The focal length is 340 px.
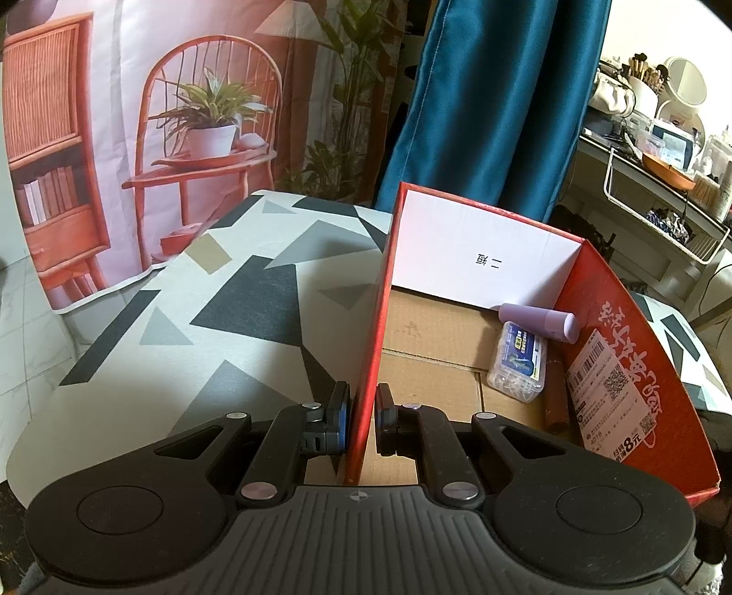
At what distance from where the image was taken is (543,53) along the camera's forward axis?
1.222 feet

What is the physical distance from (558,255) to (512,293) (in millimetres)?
72

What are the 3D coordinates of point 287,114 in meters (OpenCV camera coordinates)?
(-0.217, -0.580, 0.885)

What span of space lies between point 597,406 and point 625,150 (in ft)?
2.497

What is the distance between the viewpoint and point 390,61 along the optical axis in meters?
1.035

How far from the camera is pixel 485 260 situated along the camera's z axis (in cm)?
35.5

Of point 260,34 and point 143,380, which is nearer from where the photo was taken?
point 143,380

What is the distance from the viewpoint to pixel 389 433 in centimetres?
10.2

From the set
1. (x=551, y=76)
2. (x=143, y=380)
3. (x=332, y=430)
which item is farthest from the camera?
(x=551, y=76)

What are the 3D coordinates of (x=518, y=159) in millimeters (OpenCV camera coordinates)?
(287, -271, 532)

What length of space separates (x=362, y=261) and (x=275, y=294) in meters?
0.131

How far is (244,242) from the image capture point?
428mm

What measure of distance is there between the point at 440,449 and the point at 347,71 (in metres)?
1.187

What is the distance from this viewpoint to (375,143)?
1.228 m

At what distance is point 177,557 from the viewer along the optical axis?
38 mm

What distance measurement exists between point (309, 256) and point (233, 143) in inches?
24.04

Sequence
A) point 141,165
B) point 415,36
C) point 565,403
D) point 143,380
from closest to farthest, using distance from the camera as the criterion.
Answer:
point 143,380
point 565,403
point 141,165
point 415,36

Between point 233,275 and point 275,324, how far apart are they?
0.095 meters

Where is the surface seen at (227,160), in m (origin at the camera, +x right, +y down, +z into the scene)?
(-0.366, -0.406, 0.826)

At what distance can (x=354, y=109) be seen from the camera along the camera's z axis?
1.058 metres

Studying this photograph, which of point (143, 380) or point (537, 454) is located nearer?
point (537, 454)

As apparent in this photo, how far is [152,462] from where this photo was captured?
6.2 cm

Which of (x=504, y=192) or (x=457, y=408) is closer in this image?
(x=457, y=408)
